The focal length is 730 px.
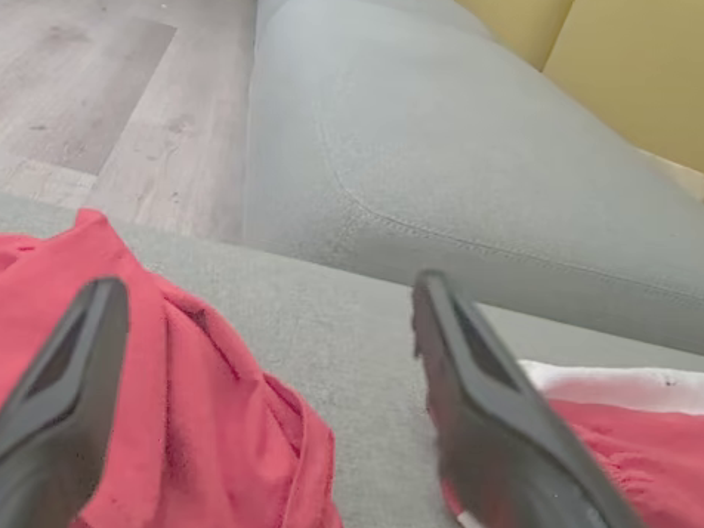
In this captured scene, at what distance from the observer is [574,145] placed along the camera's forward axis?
952mm

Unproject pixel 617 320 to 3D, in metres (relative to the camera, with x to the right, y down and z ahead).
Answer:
(0.247, 0.052, 0.713)

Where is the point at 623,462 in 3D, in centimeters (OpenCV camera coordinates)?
(10.9, 8.0, 31.0)

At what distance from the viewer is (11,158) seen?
3.917 ft

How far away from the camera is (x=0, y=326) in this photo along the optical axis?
21.4 centimetres

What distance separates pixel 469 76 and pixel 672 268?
491 millimetres

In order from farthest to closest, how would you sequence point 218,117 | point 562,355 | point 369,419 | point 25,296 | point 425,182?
1. point 218,117
2. point 425,182
3. point 562,355
4. point 369,419
5. point 25,296

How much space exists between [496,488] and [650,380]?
32.2 cm

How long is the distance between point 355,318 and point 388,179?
1.038ft

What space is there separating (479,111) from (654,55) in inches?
21.04

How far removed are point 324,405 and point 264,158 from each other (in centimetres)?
66.3

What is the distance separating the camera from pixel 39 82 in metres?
1.527

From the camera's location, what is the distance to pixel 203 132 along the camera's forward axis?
1582 mm

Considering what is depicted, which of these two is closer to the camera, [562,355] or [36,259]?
[36,259]

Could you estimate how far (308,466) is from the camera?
0.787ft

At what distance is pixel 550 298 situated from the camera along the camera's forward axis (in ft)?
2.277

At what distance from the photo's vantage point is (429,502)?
0.964 ft

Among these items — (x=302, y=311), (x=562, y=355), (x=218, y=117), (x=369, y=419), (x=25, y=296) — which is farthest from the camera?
(x=218, y=117)

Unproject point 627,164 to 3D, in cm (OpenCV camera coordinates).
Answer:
(35.8, -13.1, 98.8)

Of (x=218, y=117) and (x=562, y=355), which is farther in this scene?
(x=218, y=117)

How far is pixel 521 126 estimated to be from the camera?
95.1 centimetres

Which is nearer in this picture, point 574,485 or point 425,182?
point 574,485

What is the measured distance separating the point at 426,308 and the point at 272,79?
1.112 metres
